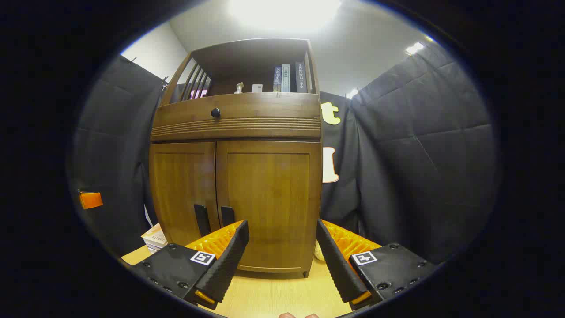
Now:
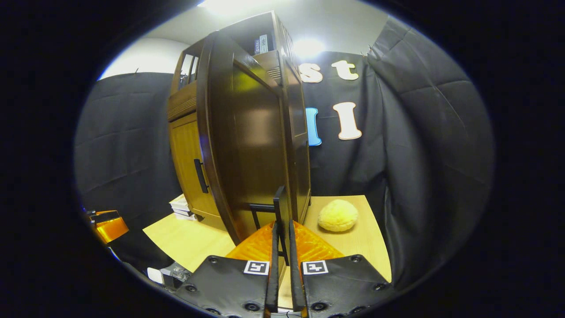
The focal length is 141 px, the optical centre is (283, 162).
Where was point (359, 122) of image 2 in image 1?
[336, 166]
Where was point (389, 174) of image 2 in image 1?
[362, 211]
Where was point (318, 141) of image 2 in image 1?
hidden
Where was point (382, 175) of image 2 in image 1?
[354, 212]
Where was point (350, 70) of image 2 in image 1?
[334, 113]
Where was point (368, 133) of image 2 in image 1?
[343, 176]
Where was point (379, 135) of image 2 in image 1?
[352, 179]
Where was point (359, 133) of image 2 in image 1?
[337, 177]
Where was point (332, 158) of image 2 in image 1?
hidden
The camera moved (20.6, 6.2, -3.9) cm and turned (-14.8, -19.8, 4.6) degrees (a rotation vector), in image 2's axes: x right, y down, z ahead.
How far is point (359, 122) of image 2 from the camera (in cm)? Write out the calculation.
Match in image 1: (336, 166)
Lens distortion: too large to triangulate
Depth by eye: about 87.9 cm
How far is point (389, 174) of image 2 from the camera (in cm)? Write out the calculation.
Match in image 1: (362, 211)
Lens distortion: too large to triangulate
Depth by eye: about 76.4 cm
